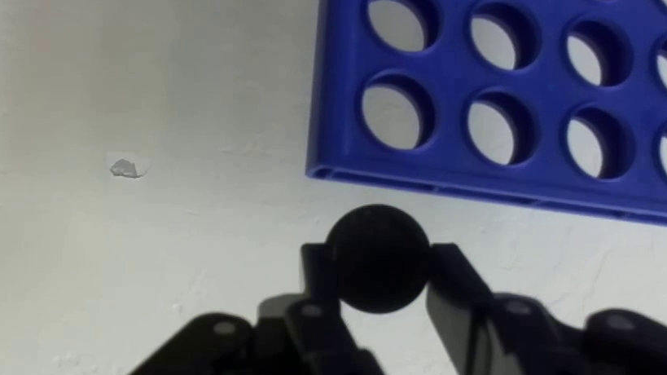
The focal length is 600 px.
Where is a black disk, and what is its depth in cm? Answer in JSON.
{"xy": [378, 258], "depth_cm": 16.6}
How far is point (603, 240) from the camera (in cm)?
34.6
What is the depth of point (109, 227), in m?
0.27
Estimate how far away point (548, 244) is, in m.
0.34
